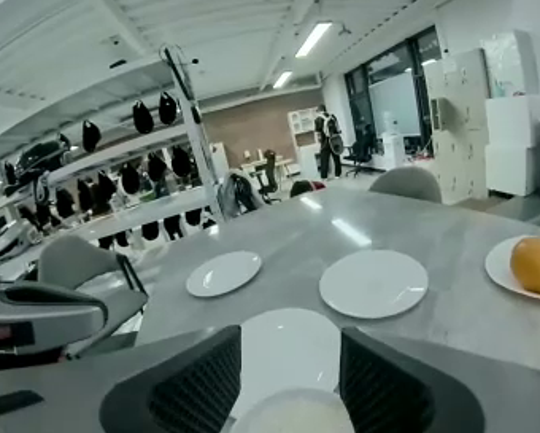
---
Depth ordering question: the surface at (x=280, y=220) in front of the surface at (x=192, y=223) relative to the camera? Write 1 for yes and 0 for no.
1
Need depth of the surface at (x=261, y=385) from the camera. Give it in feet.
That's 0.7 feet.
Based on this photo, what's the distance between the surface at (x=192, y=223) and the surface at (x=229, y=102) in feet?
Best guess: 12.3 feet.
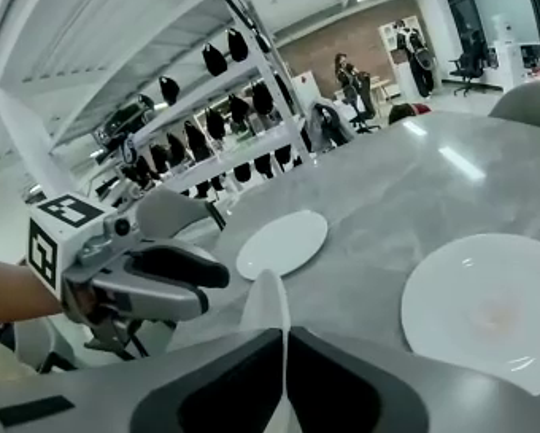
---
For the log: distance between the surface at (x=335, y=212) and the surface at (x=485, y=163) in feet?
Roughly 0.8 feet in a straight line.
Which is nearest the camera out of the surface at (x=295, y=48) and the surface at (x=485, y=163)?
The surface at (x=485, y=163), I think.
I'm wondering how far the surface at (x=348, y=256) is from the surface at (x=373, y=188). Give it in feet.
approx 0.5 feet
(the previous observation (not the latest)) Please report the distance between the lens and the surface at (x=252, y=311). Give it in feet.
I'd say 1.1 feet.
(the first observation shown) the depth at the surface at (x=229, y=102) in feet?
Looks like 15.7 feet.
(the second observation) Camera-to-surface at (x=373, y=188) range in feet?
1.3 feet or so.
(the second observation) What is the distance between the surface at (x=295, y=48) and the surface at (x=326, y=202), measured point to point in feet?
It comes to 18.7 feet.
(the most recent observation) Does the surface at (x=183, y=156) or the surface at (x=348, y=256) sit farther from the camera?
The more distant is the surface at (x=183, y=156).
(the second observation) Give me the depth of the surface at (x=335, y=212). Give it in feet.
Looks like 1.3 feet.
